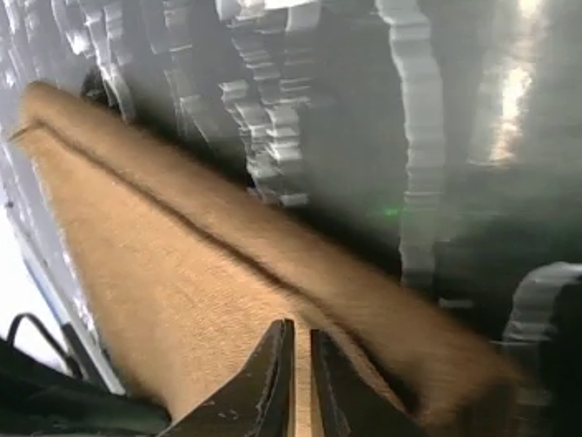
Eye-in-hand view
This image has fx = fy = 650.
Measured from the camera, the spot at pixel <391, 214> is 5 inches away.
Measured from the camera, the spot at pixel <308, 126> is 5 inches away.
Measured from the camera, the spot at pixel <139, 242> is 9 inches away.
